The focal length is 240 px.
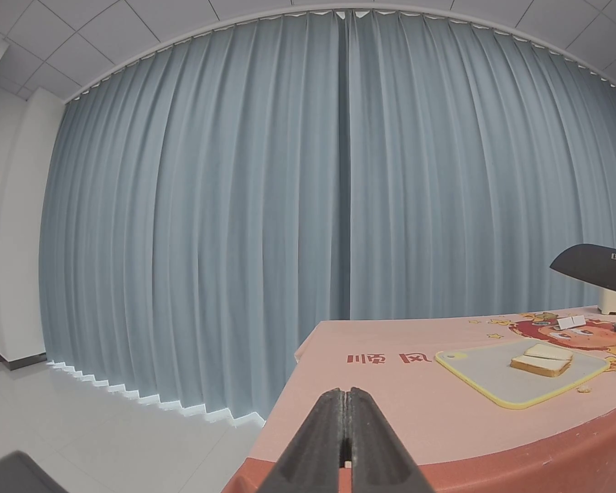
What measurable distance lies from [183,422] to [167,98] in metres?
2.230

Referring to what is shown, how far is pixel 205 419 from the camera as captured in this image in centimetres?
120.7

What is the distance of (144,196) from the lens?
1.460m

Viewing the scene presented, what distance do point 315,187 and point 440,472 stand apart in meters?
1.244

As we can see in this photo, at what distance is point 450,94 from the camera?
3.924 feet

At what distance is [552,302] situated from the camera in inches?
38.14

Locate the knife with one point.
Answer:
[608, 268]

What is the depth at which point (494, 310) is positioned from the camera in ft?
3.357

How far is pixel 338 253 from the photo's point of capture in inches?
47.37

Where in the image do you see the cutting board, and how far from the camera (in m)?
[494,371], 0.251 m

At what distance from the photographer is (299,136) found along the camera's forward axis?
1.282m

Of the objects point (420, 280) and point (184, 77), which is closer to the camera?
point (420, 280)

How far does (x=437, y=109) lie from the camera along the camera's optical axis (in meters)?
1.221

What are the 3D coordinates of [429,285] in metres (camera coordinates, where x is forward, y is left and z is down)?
(1.109, -0.625, 0.193)

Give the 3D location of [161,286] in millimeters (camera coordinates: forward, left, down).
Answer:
(1383, 934, 234)

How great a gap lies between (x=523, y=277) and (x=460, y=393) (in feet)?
4.256

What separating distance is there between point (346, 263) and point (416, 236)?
0.407m

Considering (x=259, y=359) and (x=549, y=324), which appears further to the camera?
(x=259, y=359)

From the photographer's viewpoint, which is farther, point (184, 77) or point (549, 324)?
point (184, 77)
